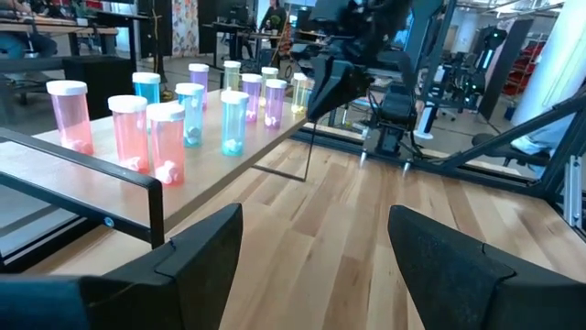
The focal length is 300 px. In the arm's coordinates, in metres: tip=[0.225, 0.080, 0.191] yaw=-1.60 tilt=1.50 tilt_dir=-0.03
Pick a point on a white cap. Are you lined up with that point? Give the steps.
White cap: pixel (59, 87)
Going straight down, the gripper lands: below the image
Offset right in the image ≈ -0.198 m
Offset up in the image ≈ 0.144 m
Image right, in the arm's axes = (cos(yaw), sin(yaw)) = (cos(-1.60), sin(-1.60)) = (-0.029, -1.000)
Image up, in the arm's axes = (-sin(yaw), cos(yaw)) = (1.000, -0.029)
Move = offset right × image right + offset up × image up = -0.198 × (-0.029, -1.000) + 0.144 × (1.000, -0.029) = (0.150, 0.194) m
New position = tip + move = (0.225, 0.080) + (0.150, 0.194) = (0.375, 0.274) m
Distance to move = √(0.150² + 0.194²) = 0.245 m
Lined up (within 0.02 m)? 0.245 ≥ 0.02, so no
